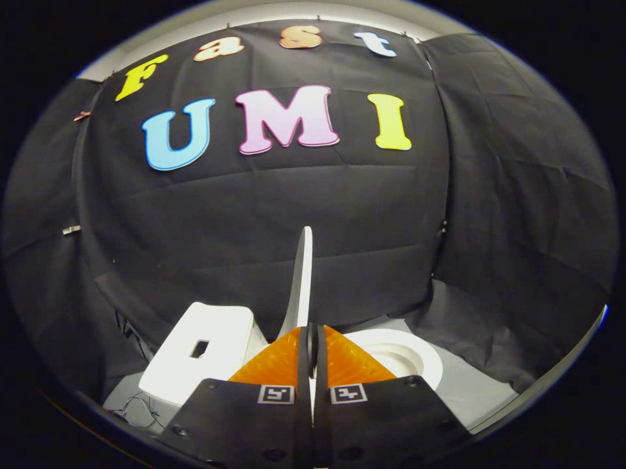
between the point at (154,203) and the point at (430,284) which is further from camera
point at (430,284)
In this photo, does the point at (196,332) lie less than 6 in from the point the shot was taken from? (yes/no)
no
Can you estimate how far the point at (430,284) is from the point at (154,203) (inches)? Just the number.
57.2
